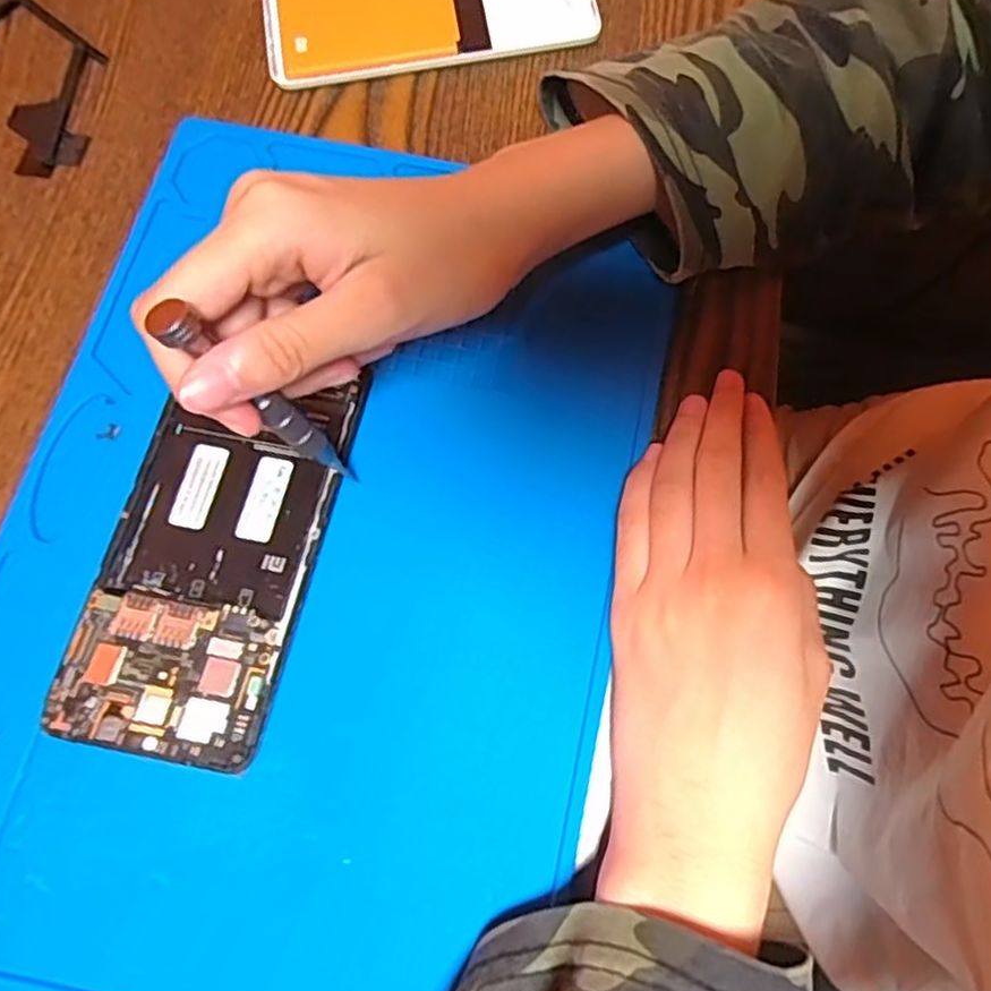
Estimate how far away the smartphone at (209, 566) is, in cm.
27.1
